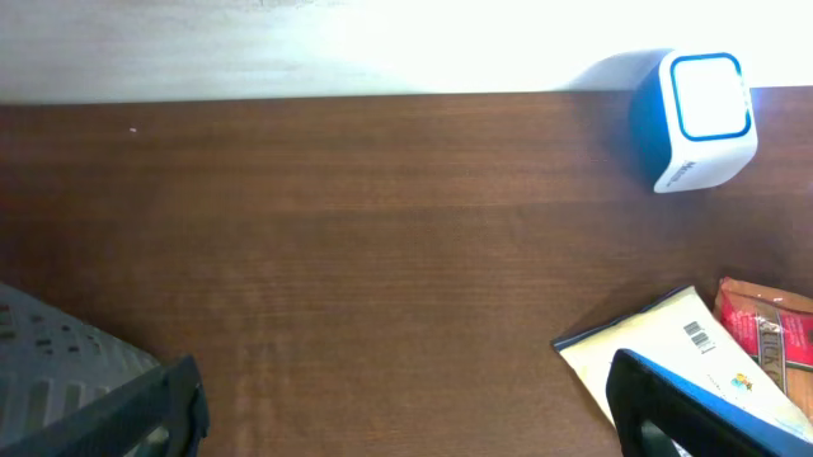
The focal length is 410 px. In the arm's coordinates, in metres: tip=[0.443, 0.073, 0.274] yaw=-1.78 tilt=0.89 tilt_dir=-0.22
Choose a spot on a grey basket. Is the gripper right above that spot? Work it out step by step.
Grey basket: at (66, 362)
Where the gripper would land: (402, 408)
Gap right in the image ~ -0.179 m
Gap up in the image ~ 0.016 m
Image right, in the arm's axes = (cos(yaw), sin(yaw)) = (cos(-1.78), sin(-1.78)) = (-0.208, -0.978)
Image up, in the arm's axes = (-sin(yaw), cos(yaw)) = (0.978, -0.208)
Move = gap right * image right + gap up * image up = -0.179 * (-0.208, -0.978) + 0.016 * (0.978, -0.208) = (0.053, 0.172) m
Goal = tip + move = (0.443, 0.073) + (0.053, 0.172) = (0.496, 0.245) m
Length of the move = sqrt(0.053**2 + 0.172**2) = 0.180 m
Lined up (within 0.02 m)? 0.180 >= 0.02, so no
